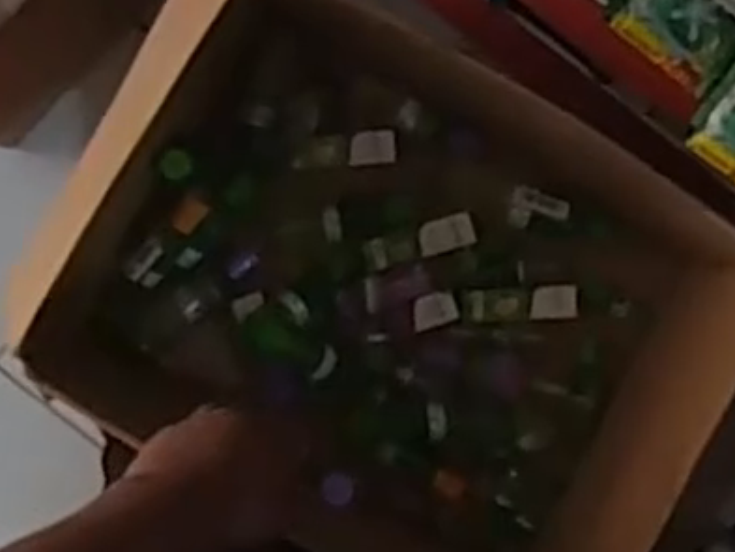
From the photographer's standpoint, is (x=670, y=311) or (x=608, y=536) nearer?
(x=608, y=536)

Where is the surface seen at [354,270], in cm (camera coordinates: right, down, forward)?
(-1.0, -0.5, 96.5)

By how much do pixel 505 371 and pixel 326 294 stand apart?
0.496ft

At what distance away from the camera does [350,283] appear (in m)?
0.968

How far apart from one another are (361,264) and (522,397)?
0.530 feet

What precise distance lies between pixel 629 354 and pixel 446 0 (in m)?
0.312

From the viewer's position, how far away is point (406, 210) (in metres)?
0.966

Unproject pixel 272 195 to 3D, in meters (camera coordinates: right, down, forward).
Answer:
(-0.074, -0.062, 0.947)

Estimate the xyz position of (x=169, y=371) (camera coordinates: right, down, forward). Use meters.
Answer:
(-0.153, 0.074, 0.953)

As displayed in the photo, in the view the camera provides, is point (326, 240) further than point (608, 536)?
Yes

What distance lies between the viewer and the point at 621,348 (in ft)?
3.203

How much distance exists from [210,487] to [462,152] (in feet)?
1.340

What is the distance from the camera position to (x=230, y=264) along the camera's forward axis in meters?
0.950

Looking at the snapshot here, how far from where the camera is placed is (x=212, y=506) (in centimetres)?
63.1

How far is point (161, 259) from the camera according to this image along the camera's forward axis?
2.990 feet

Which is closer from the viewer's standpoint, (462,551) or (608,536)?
(608,536)

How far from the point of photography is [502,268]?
3.184ft

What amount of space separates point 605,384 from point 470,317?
12.3 cm

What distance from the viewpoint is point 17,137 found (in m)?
1.329

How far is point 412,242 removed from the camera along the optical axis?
0.956 metres
